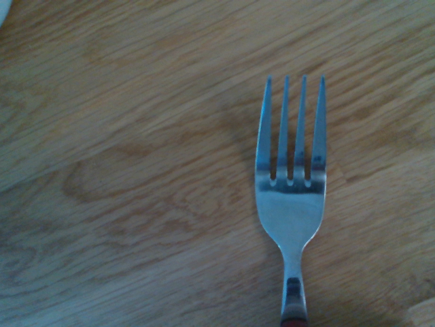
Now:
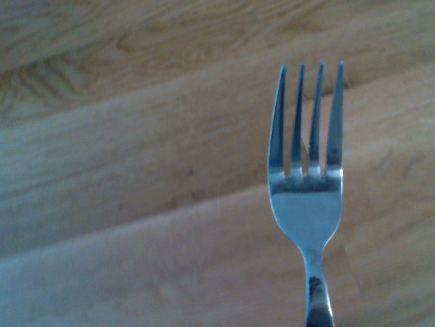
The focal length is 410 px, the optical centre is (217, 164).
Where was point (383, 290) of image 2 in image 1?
out of view
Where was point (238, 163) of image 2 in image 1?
out of view
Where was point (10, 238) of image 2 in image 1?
out of view
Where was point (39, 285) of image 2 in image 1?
out of view
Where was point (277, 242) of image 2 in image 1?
out of view
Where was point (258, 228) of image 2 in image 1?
out of view
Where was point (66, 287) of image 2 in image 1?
out of view
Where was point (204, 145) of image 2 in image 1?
out of view
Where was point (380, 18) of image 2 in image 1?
out of view
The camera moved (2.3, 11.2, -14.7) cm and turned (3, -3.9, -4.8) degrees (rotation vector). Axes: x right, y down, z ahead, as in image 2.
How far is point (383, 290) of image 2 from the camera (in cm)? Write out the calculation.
In image 1: out of view, so can't triangulate
Depth ≈ 25.6 cm
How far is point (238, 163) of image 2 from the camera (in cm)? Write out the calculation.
In image 1: out of view, so can't triangulate
Depth ≈ 28.5 cm
